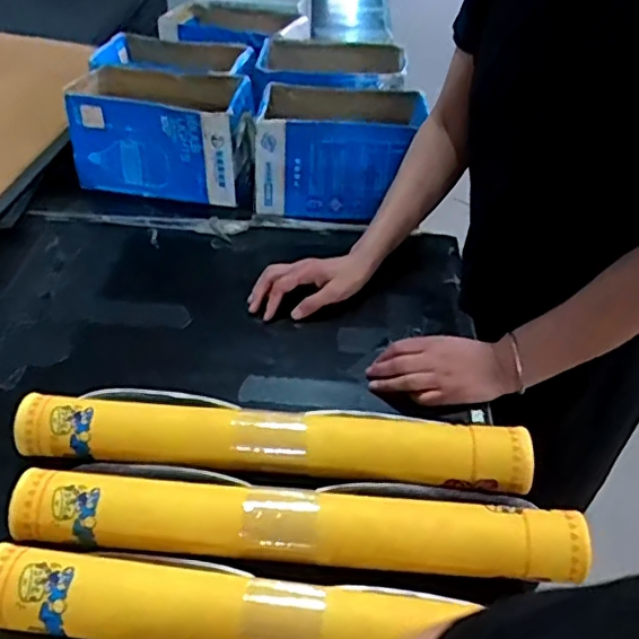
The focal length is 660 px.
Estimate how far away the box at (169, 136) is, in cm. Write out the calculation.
Opposite edges: (70, 136), (248, 136)
Real span ≈ 28.9 cm
Span in the image = 248 - 70 = 178 px
Depth = focal length × real span / span in the image = 660 × 28.9 / 178 = 107.2 cm
